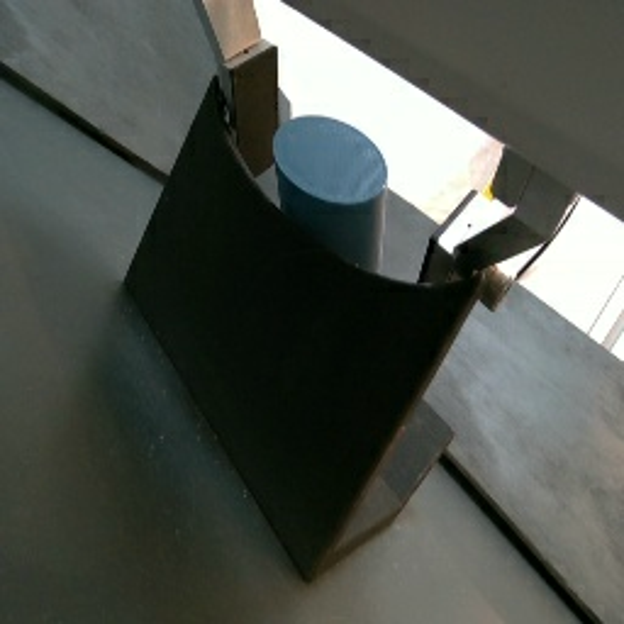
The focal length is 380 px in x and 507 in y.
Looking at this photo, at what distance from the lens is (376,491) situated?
15.8 cm

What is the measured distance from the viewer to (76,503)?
75 millimetres

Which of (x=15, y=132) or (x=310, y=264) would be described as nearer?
(x=310, y=264)

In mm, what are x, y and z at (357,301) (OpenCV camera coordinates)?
(15, -3, 106)

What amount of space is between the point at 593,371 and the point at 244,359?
1.198ft

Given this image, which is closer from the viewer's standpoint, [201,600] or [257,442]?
[201,600]

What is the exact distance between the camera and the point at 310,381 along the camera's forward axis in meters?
0.111

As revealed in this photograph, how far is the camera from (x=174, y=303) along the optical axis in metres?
0.145

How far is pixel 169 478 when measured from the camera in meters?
0.098

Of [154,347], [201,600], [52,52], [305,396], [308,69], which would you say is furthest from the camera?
[308,69]

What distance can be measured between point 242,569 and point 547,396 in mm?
331

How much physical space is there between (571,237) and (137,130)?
1.694 feet

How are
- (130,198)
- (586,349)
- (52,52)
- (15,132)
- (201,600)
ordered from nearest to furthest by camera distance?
(201,600)
(15,132)
(130,198)
(52,52)
(586,349)

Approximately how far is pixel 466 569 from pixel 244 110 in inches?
7.16

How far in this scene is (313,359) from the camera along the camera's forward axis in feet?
0.366

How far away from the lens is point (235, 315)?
0.128m

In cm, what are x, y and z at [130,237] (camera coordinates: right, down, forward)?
(-9.6, -3.2, 20.9)

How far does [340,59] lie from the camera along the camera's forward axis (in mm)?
695

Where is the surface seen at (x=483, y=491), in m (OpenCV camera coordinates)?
(0.134, 0.099, 0.282)

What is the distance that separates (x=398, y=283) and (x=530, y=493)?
0.254m

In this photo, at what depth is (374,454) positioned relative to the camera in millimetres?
99

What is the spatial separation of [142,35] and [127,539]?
0.399 meters

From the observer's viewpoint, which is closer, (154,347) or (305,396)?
(305,396)
